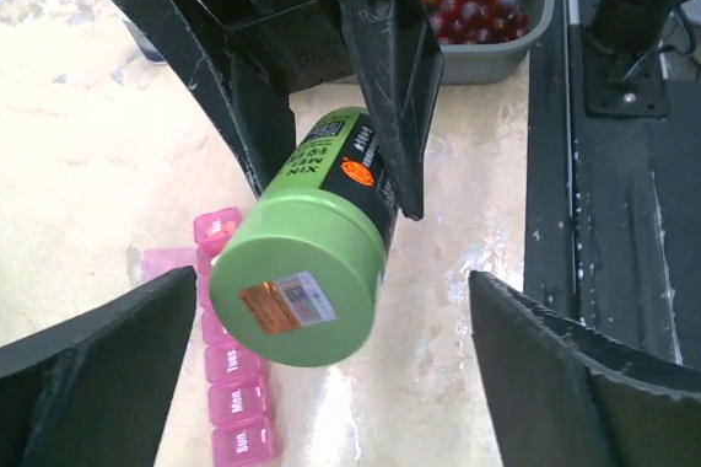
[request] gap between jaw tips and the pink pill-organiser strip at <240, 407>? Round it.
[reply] 0.22 metres
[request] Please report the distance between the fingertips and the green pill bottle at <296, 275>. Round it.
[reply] 0.02 metres
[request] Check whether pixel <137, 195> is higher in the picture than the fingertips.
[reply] yes
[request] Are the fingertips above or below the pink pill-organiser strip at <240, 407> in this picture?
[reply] above
